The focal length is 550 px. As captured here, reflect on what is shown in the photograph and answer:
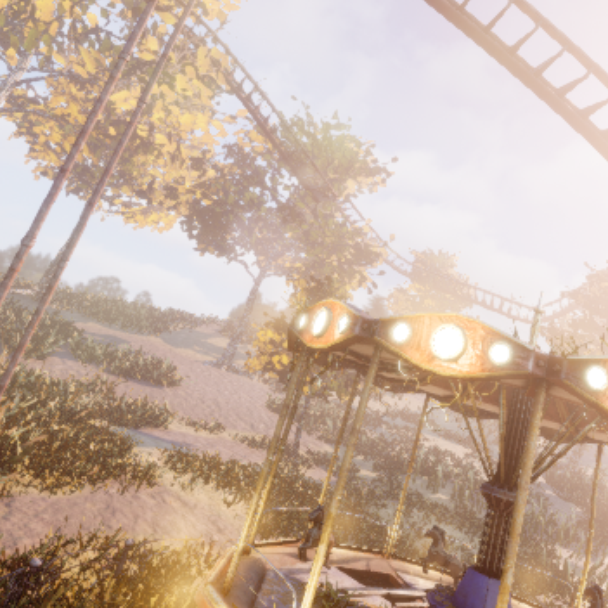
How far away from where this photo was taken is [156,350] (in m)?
39.5

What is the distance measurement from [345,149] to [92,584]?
34.4 m

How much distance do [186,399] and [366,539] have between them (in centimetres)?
1443

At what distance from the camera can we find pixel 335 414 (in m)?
32.5

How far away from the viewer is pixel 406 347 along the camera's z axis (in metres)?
6.13

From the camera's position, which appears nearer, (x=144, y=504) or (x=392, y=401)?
(x=144, y=504)

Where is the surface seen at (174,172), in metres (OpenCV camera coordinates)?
(-10.34, -11.01, 46.16)

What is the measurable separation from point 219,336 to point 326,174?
17.7 metres

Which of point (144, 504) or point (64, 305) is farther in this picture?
point (64, 305)

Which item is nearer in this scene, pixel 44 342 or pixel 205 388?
pixel 44 342

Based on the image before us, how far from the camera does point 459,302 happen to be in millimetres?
56299

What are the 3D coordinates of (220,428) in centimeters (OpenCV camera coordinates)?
(-339, 521, 2606)

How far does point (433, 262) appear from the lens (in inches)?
2340

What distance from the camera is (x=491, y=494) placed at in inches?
337

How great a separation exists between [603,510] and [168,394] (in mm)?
23676

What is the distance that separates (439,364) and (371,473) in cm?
2050

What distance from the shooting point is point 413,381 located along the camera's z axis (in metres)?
10.6

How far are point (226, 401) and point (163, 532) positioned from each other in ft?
60.5

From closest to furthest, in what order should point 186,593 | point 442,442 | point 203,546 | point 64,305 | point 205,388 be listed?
point 186,593 → point 203,546 → point 205,388 → point 442,442 → point 64,305

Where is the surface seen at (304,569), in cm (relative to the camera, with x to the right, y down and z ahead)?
(11, 436, 1020)

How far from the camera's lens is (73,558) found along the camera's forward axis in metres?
10.4

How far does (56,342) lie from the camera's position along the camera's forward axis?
3011 cm

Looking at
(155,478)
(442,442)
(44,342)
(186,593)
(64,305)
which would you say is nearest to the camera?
(186,593)
